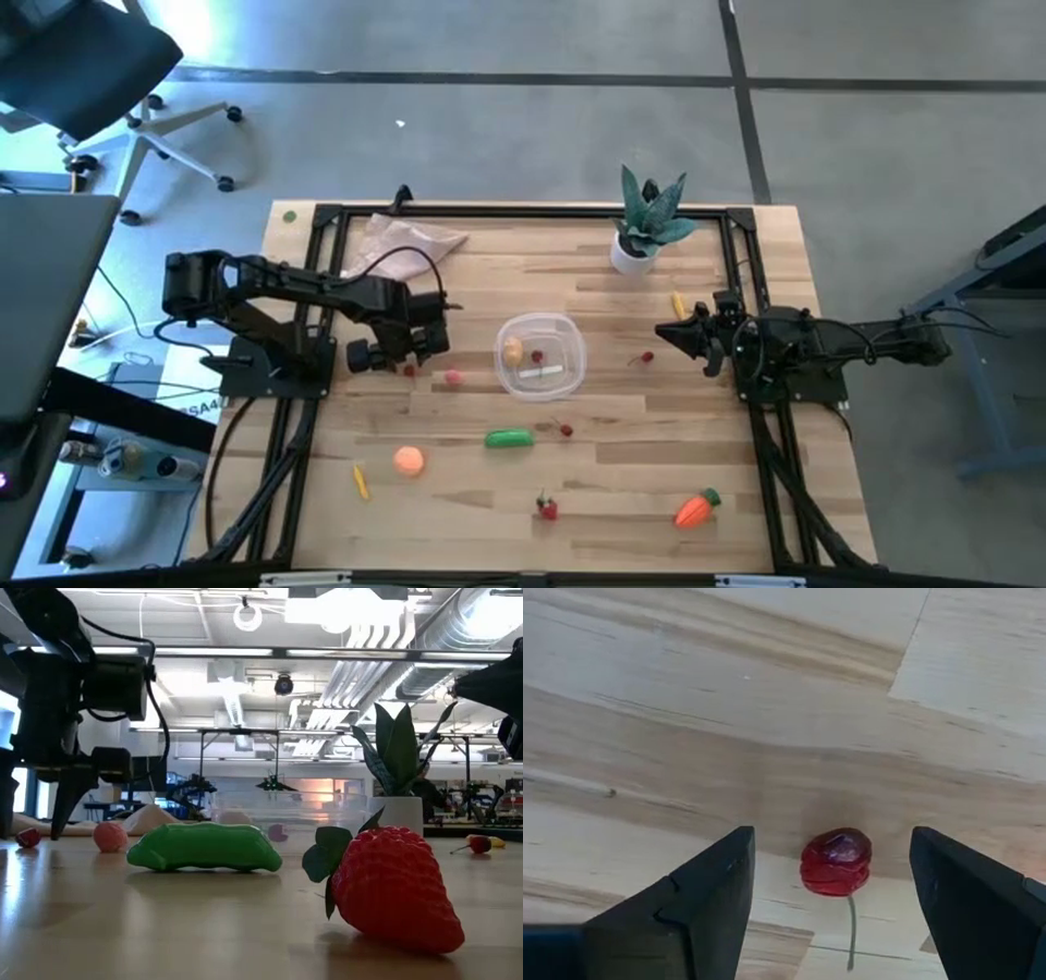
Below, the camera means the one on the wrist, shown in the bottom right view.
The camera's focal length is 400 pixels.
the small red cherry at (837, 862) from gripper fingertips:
0.5 centimetres
